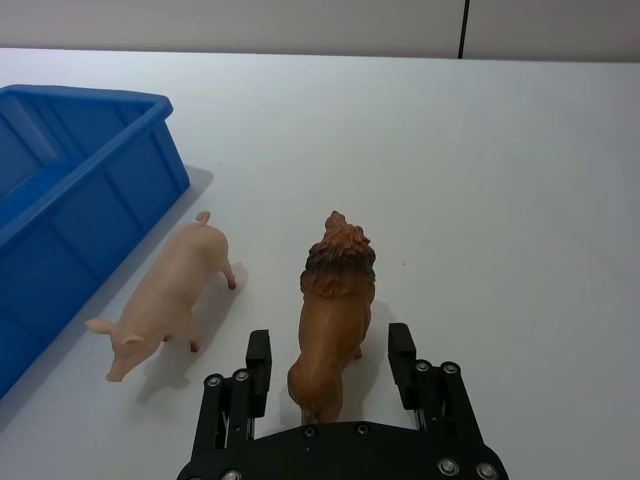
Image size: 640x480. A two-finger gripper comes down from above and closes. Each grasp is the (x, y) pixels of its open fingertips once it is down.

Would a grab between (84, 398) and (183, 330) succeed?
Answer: No

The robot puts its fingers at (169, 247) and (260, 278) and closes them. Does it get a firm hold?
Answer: Yes

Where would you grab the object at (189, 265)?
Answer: [[102, 341], [174, 386]]

